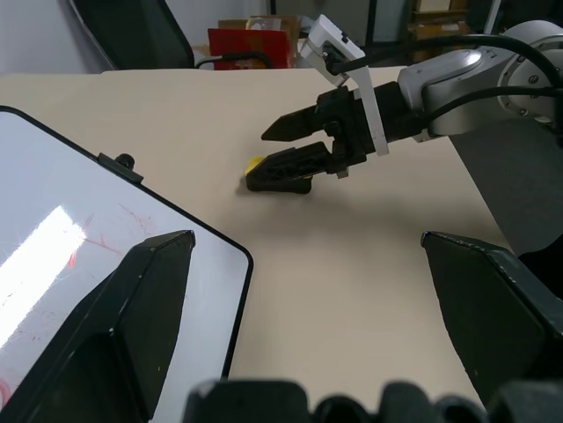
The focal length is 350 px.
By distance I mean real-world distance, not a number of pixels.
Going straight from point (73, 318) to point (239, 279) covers 22.6cm.
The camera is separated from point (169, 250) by 8.2cm.
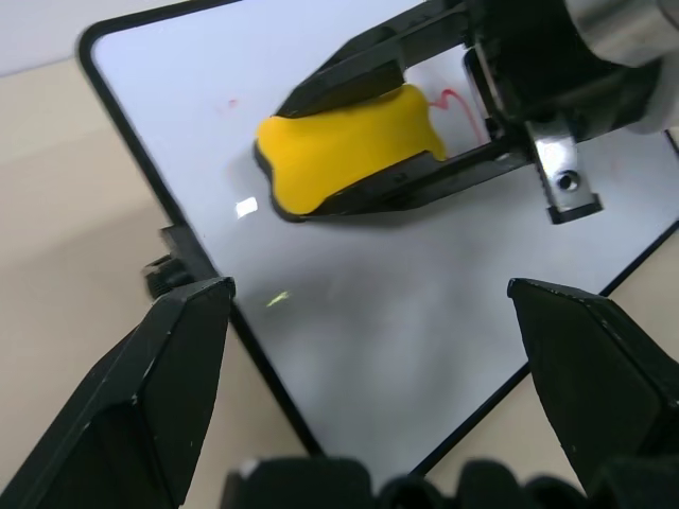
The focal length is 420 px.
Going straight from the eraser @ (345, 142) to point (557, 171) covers 6.7cm.
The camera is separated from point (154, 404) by 6.3cm.
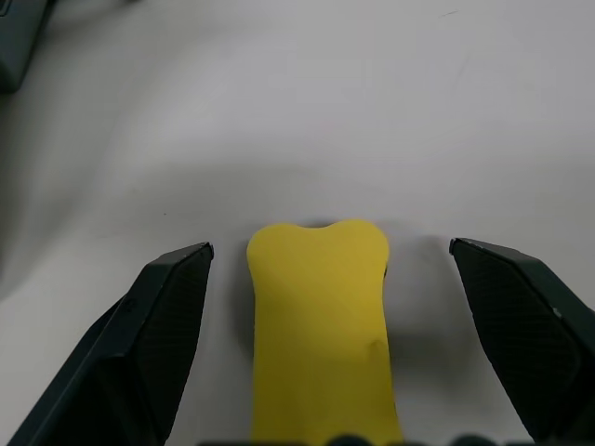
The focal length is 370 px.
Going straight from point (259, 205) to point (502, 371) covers 8.0cm.
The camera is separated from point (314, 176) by 12.5cm.
